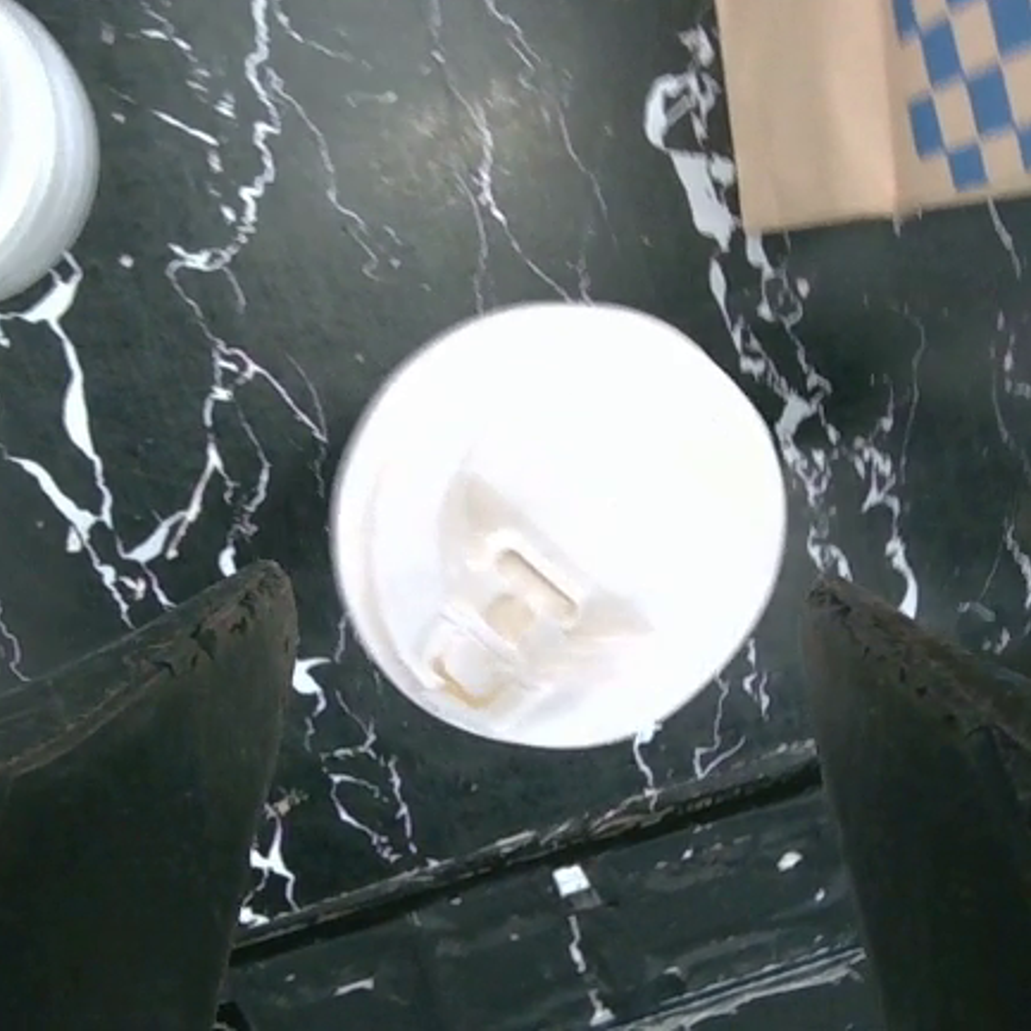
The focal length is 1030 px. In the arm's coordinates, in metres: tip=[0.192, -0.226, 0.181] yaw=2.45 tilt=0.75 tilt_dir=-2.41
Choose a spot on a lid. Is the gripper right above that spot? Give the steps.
Lid: pixel (560, 505)
Going straight down, the gripper lands at: (510, 521)
Offset right in the picture ≈ 0.011 m
Offset up in the picture ≈ 0.003 m
Picture right, in the arm's axes = (cos(yaw), sin(yaw)) = (cos(2.45), sin(2.45)) = (-0.770, 0.638)
Picture up, in the arm's axes = (-sin(yaw), cos(yaw)) = (-0.638, -0.770)
Move = offset right * picture right + offset up * picture up = 0.011 * (-0.770, 0.638) + 0.003 * (-0.638, -0.770) = (-0.010, 0.005) m
Target = tip + move = (0.192, -0.226) + (-0.010, 0.005) = (0.182, -0.221) m
Distance to move = sqrt((-0.010)^2 + 0.005^2) = 0.011 m
Lined up (within 0.02 m)? 0.011 < 0.02, so yes
